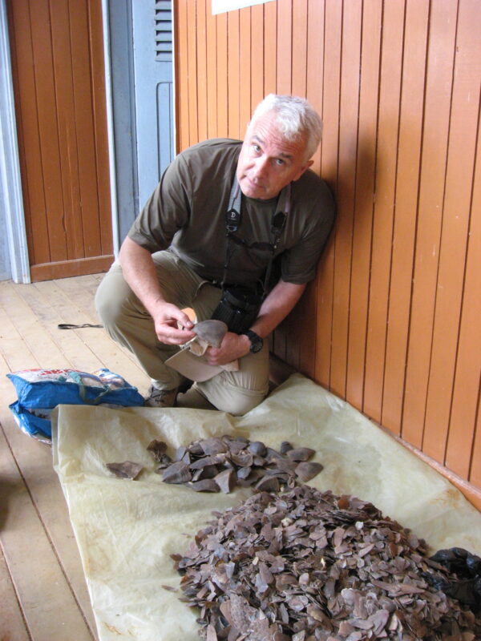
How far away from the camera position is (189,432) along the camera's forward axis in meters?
2.39

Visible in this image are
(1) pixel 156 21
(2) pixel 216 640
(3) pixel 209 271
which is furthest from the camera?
(1) pixel 156 21

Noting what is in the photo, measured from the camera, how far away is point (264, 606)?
5.08 feet

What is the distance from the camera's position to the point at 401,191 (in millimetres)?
2041

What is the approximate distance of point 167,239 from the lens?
2475mm

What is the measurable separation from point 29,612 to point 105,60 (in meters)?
3.52

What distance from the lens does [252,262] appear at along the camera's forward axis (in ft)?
8.25

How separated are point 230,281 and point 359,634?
148 cm

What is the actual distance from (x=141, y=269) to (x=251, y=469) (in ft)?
2.78

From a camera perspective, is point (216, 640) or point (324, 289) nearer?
point (216, 640)

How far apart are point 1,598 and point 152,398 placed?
3.42 ft

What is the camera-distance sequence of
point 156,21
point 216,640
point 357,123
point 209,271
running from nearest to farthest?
point 216,640 < point 357,123 < point 209,271 < point 156,21

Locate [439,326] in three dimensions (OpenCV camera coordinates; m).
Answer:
(0.61, 0.02, 1.98)

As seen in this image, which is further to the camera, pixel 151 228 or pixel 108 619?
pixel 151 228

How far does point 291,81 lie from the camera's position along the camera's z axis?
7.99 ft

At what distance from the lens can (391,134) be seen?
6.68 feet

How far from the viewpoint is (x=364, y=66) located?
82.4 inches

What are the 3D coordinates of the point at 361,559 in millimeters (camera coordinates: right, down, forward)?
(307, 609, 1644)

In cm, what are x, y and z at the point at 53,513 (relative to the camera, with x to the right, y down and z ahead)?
(-60, 62, 206)

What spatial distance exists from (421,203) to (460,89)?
0.34 metres

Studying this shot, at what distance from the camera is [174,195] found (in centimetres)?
237

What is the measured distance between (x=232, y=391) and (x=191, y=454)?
0.38 m

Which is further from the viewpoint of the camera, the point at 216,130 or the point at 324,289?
the point at 216,130
